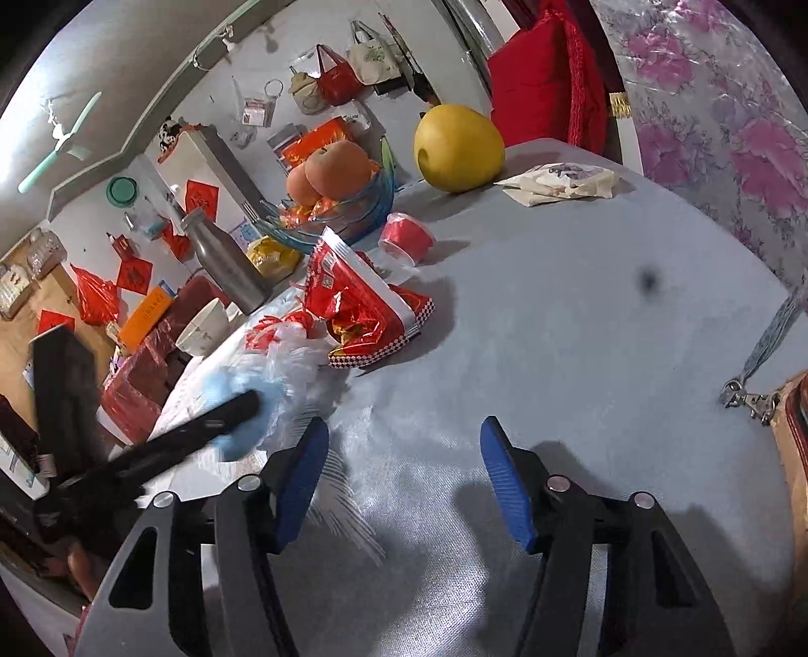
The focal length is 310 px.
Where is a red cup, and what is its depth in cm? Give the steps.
Location: (405, 238)
Edges: (385, 224), (426, 254)
Span in pixels = √((426 - 385)² + (254 - 224)²) = 51 px
Actual span ≈ 4.8 cm
Depth = focal length · actual span / span in pixels = 310 · 4.8 / 51 = 29.2 cm
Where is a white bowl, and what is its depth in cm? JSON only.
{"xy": [206, 331], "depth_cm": 43.0}
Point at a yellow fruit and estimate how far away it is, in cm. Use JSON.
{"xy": [458, 147], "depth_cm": 33.0}
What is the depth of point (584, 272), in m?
0.181
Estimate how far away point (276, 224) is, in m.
0.437
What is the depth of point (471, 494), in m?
0.123
